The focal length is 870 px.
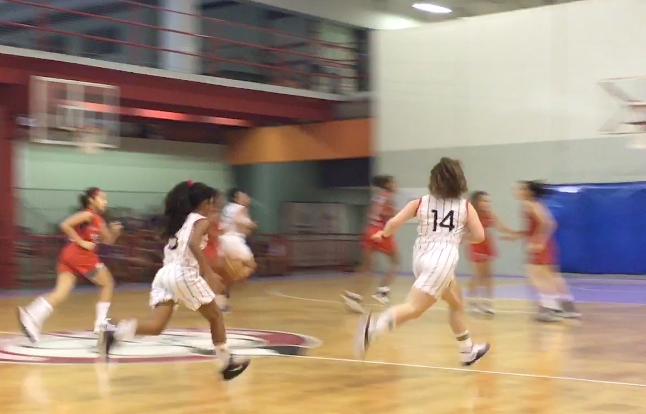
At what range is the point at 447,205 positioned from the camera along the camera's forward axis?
665 centimetres

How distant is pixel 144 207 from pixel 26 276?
4.42 metres

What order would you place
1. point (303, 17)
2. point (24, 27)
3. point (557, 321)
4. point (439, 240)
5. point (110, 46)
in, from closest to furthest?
point (439, 240)
point (557, 321)
point (24, 27)
point (110, 46)
point (303, 17)

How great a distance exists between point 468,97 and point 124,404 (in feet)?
51.3

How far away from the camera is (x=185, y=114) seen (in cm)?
1998

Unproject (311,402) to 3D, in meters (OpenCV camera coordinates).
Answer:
(-0.07, 1.24, 5.55)

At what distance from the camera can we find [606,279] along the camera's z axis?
59.4 feet

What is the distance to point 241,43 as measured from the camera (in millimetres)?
19078

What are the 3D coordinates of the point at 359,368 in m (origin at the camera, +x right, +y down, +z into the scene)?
(0.29, 1.28, 6.93)

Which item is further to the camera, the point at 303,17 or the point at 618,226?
the point at 303,17

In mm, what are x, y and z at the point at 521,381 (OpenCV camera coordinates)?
(1431, 1258, 6289)

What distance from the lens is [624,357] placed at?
7.52m

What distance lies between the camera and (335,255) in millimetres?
24109

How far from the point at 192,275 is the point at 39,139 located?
9818mm

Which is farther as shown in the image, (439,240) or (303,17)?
(303,17)

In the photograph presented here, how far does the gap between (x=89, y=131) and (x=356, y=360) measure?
963 centimetres

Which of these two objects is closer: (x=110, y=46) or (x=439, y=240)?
(x=439, y=240)

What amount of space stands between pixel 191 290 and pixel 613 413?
2905 millimetres

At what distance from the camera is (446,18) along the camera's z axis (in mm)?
22062

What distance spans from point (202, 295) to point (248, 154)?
55.2ft

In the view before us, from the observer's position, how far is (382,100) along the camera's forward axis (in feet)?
69.6

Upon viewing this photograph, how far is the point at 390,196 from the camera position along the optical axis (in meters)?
11.9

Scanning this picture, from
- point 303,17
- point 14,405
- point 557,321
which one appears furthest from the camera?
point 303,17
